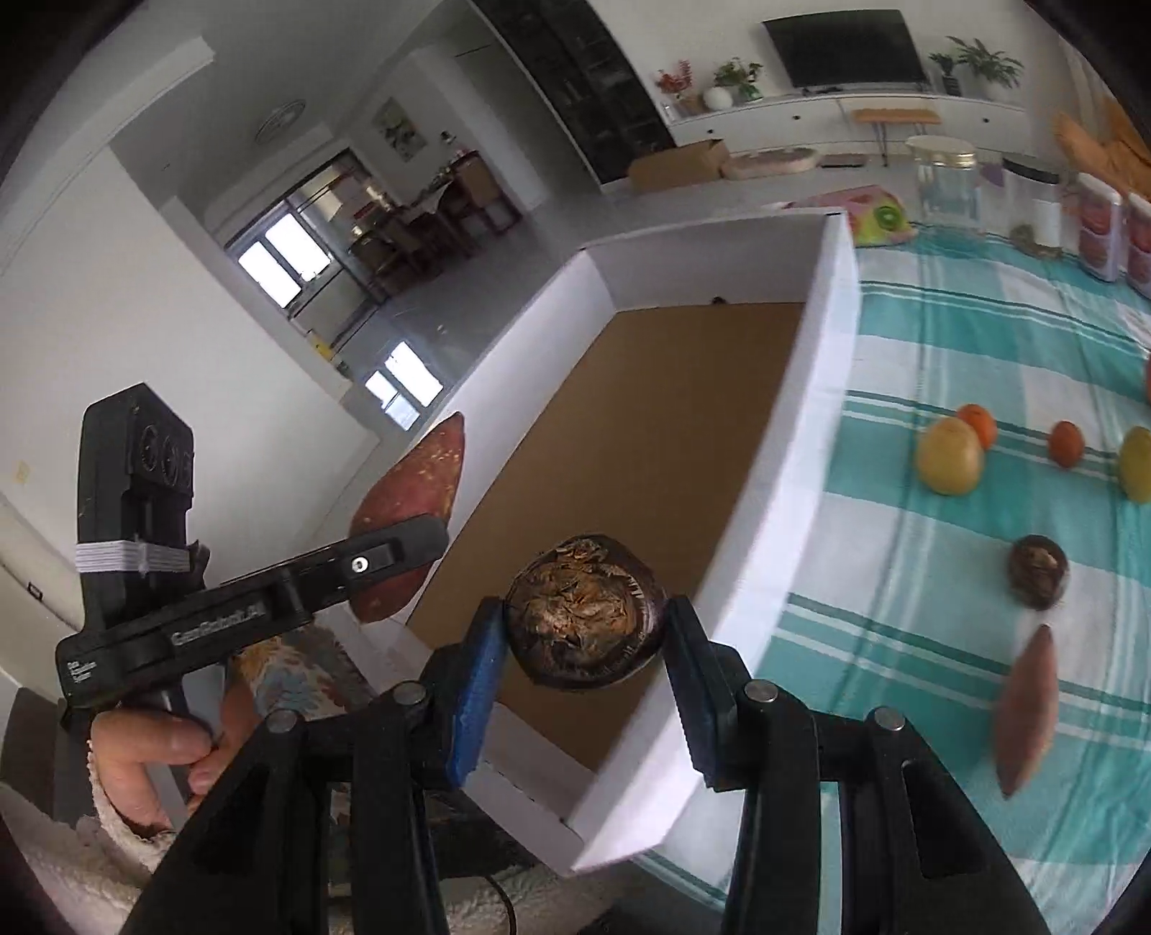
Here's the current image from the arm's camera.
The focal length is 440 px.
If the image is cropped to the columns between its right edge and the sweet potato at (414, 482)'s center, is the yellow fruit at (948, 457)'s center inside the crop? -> yes
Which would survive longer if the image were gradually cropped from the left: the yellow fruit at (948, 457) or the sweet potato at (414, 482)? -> the yellow fruit
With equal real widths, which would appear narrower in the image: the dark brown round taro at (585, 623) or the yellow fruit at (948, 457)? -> the yellow fruit
